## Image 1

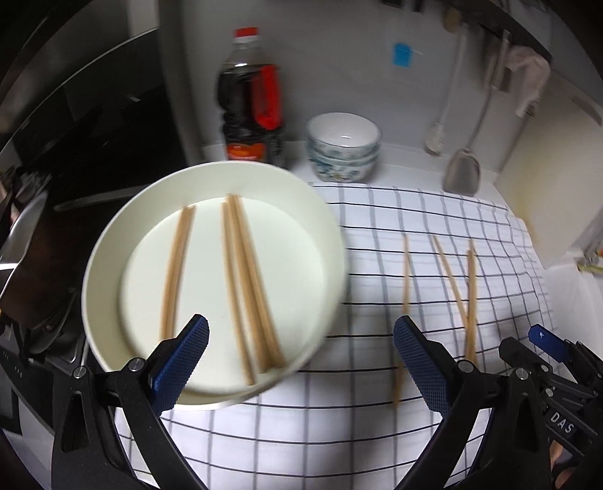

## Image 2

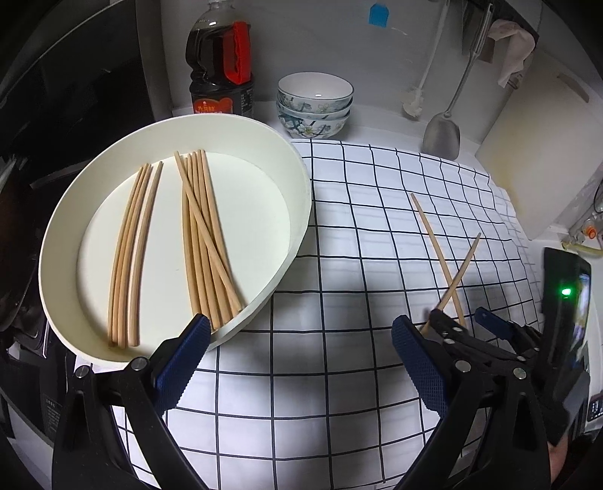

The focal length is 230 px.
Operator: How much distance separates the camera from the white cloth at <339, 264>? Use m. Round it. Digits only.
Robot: 0.24
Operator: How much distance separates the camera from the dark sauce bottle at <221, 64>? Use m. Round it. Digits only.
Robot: 0.22
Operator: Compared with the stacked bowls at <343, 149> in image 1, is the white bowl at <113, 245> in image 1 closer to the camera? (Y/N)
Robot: Y.
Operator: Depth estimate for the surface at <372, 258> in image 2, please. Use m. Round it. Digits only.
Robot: 0.25
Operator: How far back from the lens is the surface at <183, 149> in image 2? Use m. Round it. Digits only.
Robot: 0.27
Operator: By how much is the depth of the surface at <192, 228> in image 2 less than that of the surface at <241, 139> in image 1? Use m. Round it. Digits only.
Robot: 0.09
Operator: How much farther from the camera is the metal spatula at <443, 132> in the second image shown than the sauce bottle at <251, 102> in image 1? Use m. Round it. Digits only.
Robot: 0.06
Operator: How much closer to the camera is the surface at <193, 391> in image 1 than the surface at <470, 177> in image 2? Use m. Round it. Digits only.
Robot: 0.17
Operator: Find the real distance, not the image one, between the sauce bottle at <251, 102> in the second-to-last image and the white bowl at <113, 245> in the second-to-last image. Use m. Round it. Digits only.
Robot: 0.26
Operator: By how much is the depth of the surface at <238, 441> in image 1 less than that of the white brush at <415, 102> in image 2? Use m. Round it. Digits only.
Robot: 0.18
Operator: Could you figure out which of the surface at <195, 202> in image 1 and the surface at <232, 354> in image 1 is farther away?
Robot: surface at <195, 202> in image 1
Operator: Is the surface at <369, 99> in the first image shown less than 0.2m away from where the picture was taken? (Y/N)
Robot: N.
